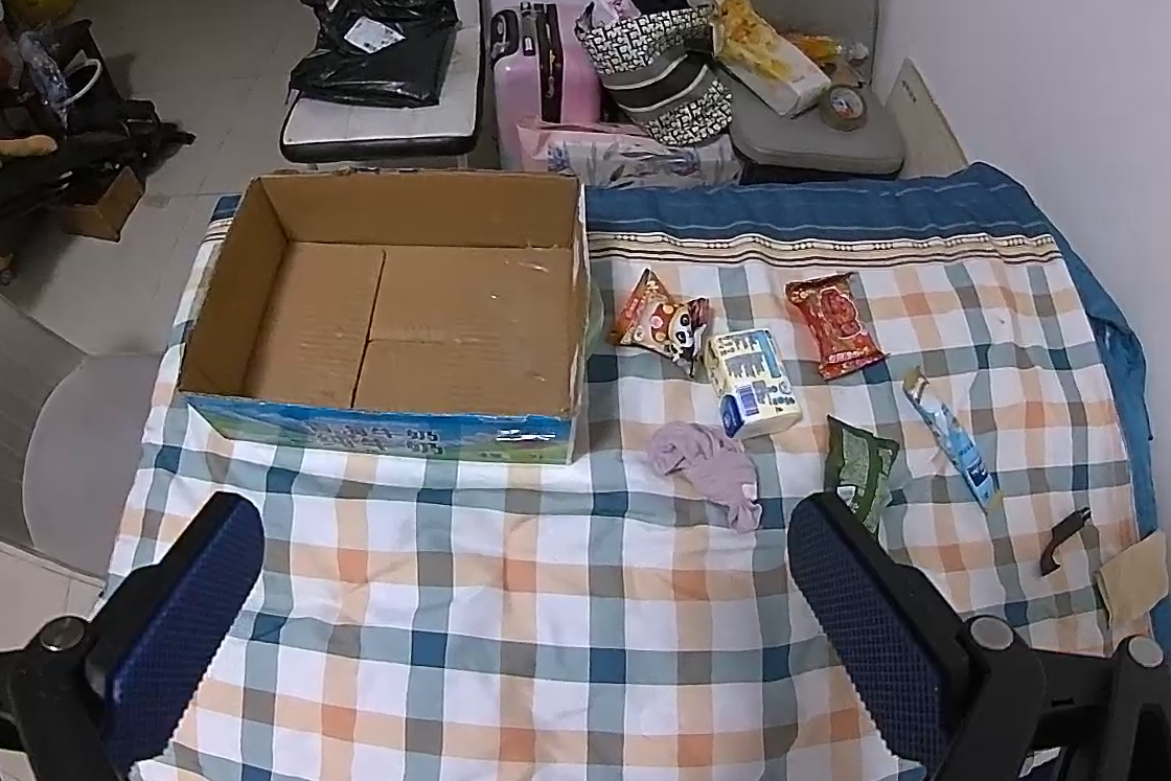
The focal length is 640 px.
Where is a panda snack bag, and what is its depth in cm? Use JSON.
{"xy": [661, 322], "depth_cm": 56.3}
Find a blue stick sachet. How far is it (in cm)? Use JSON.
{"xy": [954, 439], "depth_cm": 50.6}
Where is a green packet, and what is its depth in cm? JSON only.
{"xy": [863, 471], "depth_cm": 48.2}
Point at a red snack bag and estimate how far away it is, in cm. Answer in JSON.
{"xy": [833, 324], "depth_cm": 57.2}
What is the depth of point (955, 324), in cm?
56.5
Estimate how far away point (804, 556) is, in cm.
10.8
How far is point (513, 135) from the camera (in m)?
1.31
